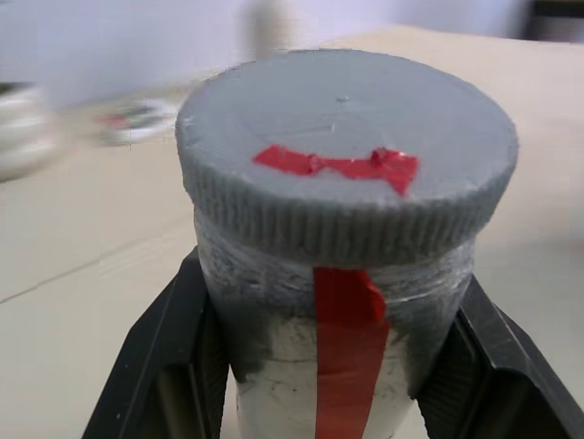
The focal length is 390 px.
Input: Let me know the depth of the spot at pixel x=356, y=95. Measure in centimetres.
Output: The camera is 6 centimetres from the spot at pixel x=356, y=95.
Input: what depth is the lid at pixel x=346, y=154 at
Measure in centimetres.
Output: It's about 5 centimetres away.
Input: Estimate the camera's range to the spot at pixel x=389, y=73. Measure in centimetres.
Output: It's roughly 7 centimetres from the lens.
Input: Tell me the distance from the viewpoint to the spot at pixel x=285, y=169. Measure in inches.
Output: It's roughly 2 inches from the lens.
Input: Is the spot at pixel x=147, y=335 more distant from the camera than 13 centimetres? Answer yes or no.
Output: No
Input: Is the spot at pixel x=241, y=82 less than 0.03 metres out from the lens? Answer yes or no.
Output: No
